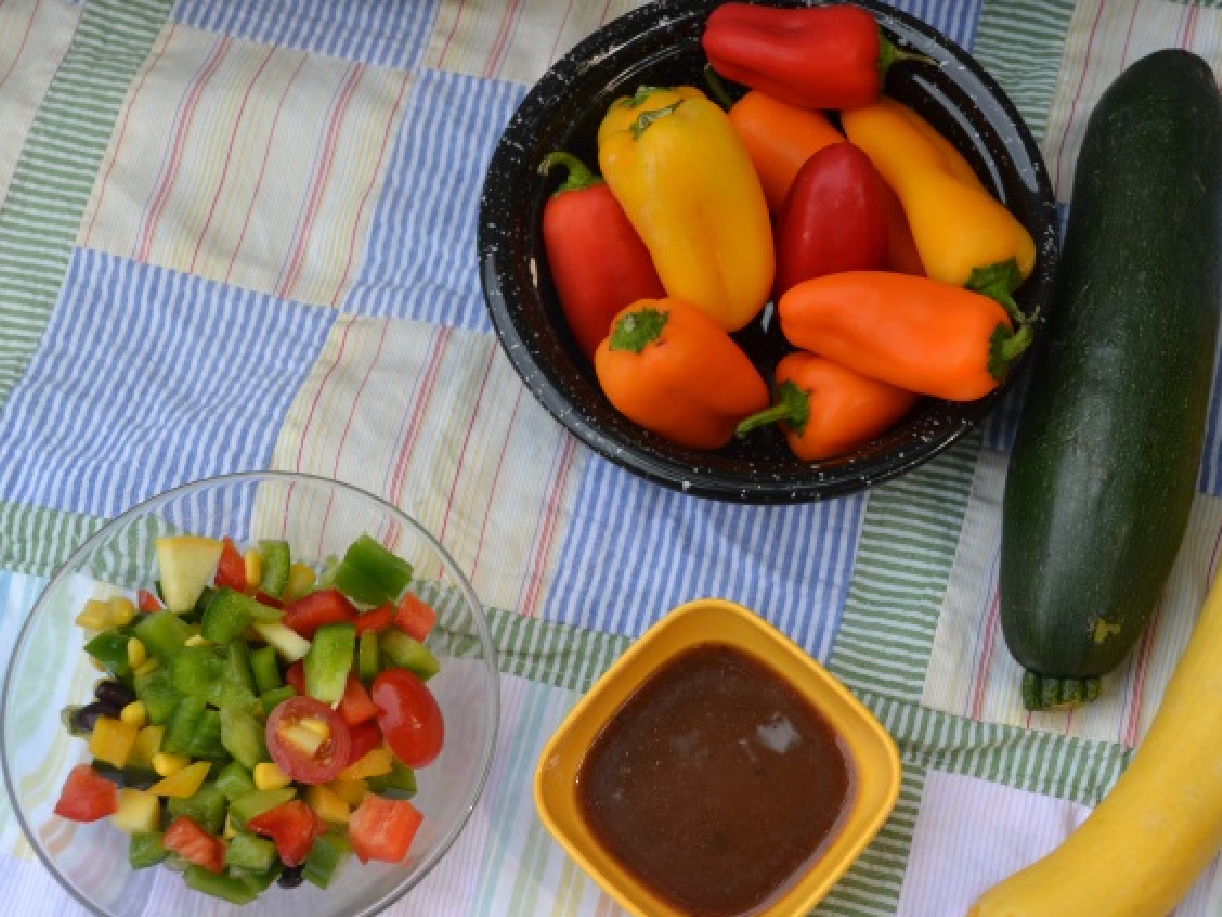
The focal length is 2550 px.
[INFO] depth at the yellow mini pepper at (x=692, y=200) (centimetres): 79
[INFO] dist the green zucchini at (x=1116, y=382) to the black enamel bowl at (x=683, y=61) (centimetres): 18
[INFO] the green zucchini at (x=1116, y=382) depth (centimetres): 80
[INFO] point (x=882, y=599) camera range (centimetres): 85
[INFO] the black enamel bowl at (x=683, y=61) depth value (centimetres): 84
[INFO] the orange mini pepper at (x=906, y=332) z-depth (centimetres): 78
